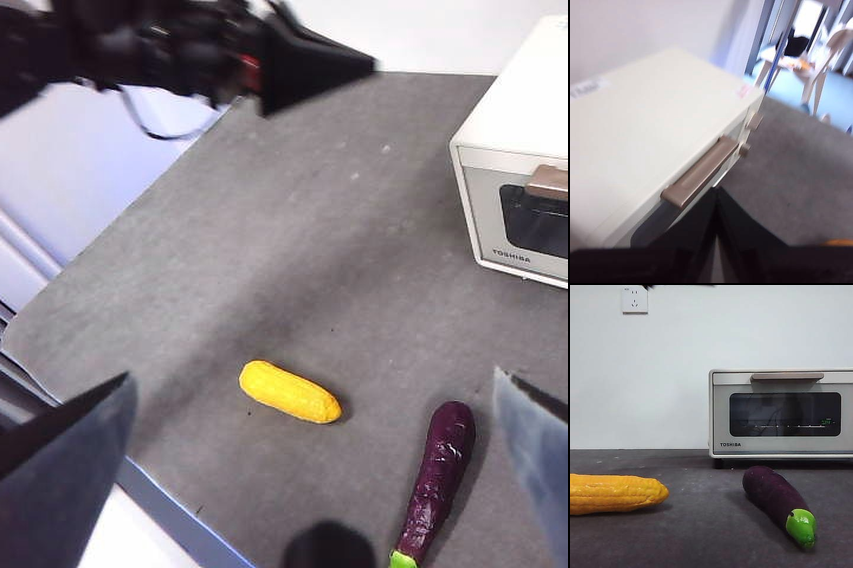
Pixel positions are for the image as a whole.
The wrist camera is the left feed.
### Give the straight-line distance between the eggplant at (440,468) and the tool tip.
14.8 in

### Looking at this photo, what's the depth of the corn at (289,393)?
22.5 in

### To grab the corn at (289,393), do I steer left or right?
Left

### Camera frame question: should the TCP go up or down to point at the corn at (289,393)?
Down

